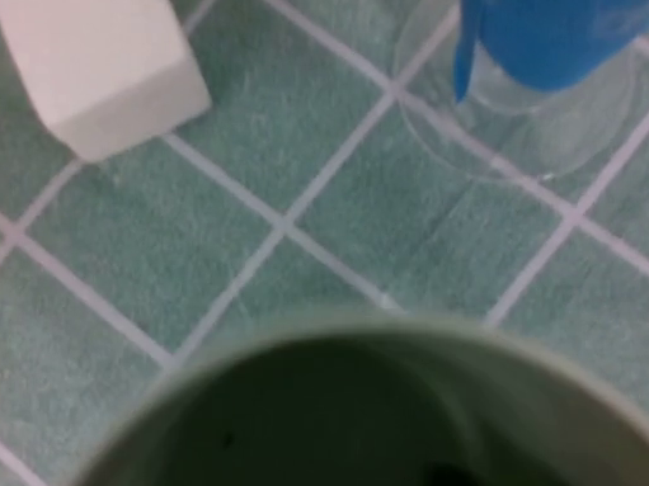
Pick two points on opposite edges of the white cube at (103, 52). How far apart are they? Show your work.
Physical size ≈ 3.8 cm
Endpoints: (25, 85), (178, 21)
Size in pixels = sqrt((178 - 25)^2 + (85 - 21)^2) = 166 px
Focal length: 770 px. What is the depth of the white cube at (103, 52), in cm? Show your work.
Depth = focal length * physical size / size in pixels = 770 * 3.8 / 166 = 17.6 cm
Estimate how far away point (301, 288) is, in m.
0.19
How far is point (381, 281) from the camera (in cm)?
19.2
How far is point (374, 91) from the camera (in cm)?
19.8
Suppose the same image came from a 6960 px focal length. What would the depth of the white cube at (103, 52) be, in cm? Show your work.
Depth = focal length * physical size / size in pixels = 6960 * 3.8 / 166 = 159.3 cm
